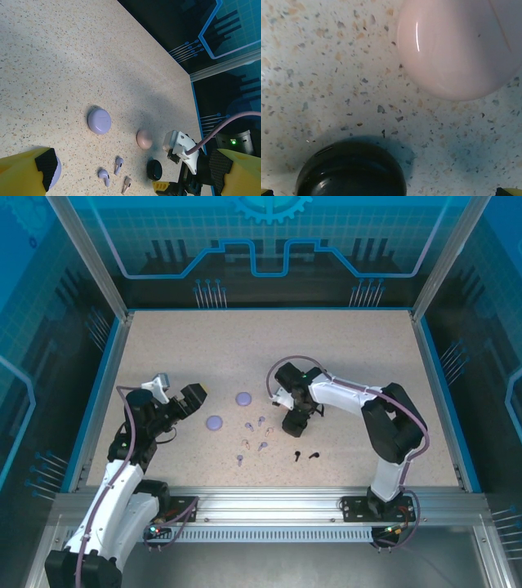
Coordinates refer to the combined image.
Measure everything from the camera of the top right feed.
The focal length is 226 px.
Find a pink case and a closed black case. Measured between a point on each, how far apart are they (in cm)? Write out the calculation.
Pink case: pixel (469, 33), depth ≈ 7.4 cm
Closed black case: pixel (351, 190), depth ≈ 9.3 cm
Gap in the image plane ≈ 7.1 cm
Depth gap = 9.3 - 7.4 = 1.9 cm
Total distance = sqrt(gap in the image plane^2 + depth gap^2) = sqrt(7.1^2 + 1.9^2) = 7.3 cm
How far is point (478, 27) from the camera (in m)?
0.073
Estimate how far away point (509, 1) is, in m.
0.071
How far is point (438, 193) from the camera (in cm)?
12.3
